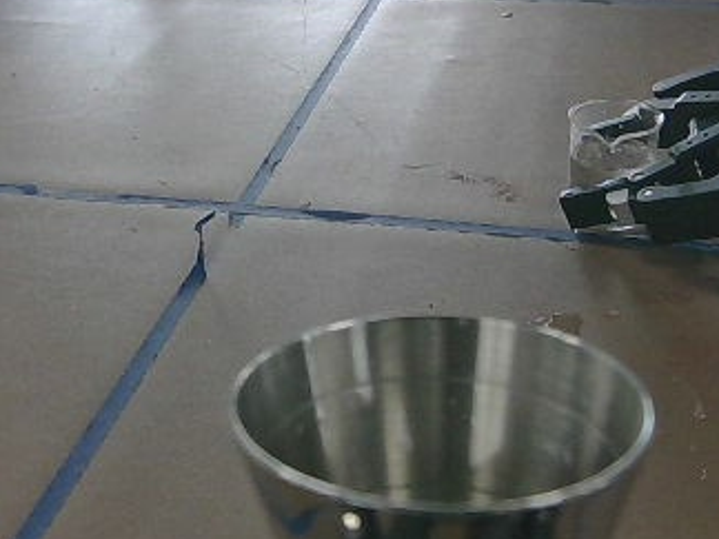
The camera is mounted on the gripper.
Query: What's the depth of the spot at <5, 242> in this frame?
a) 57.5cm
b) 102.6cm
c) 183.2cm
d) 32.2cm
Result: a
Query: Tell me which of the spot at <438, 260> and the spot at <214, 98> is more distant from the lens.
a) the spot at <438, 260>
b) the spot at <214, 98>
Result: b
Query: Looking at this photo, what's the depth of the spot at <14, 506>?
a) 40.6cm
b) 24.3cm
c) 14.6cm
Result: a
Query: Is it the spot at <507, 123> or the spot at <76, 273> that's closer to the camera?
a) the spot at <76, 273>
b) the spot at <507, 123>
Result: a
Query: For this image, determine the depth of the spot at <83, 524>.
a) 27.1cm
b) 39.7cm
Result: b
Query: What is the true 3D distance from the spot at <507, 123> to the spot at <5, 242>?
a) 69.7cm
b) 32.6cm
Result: b
